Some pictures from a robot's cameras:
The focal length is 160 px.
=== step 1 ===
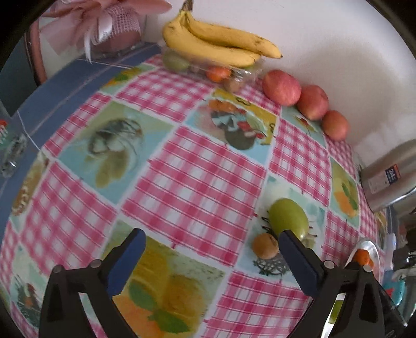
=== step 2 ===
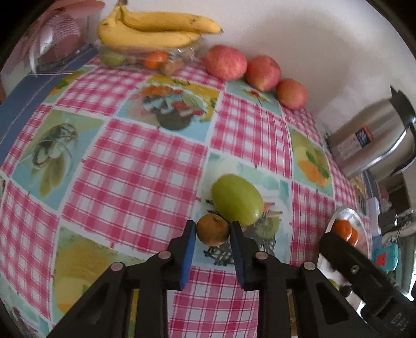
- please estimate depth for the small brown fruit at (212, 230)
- 4.6 inches
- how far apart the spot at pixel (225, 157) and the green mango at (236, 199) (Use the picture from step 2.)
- 2.6 inches
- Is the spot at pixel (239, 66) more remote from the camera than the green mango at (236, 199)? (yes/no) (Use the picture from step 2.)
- yes
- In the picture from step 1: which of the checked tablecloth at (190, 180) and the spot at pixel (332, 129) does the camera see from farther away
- the spot at pixel (332, 129)
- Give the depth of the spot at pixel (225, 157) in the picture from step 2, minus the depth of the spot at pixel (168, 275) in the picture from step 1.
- 2.2 inches
